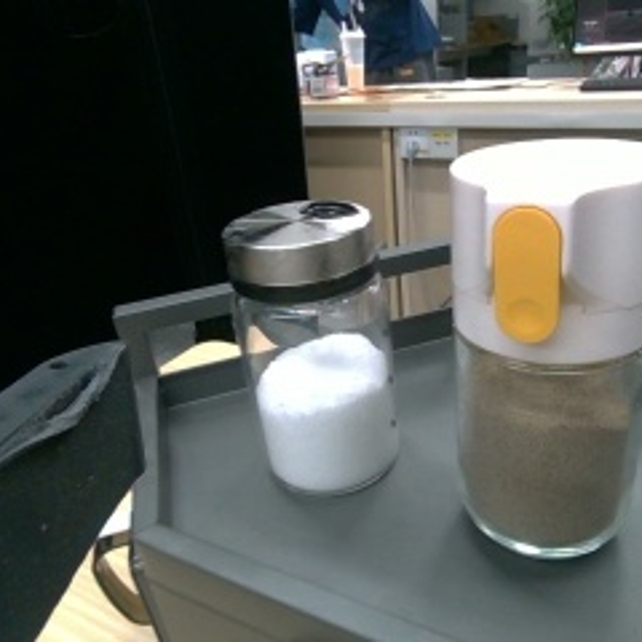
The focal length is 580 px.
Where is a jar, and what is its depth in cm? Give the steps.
Location: (311, 290)
Edge pixels: (240, 357), (389, 338)
Span in pixels = √((389 - 240)² + (357 - 338)²) = 150 px
Real span ≈ 6.0 cm
Depth = focal length · real span / span in pixels = 580 · 6.0 / 150 = 23.2 cm
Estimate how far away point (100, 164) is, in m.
1.49
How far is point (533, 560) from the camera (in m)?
0.21
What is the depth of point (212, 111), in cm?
135.4
